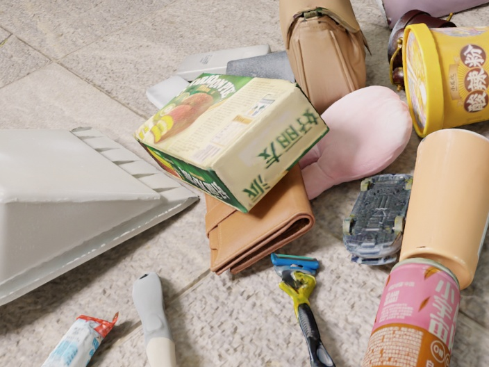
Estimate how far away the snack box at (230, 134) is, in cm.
65.4
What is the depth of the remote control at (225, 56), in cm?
91.9
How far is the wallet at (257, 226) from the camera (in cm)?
61.2
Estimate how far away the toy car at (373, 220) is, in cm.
57.9
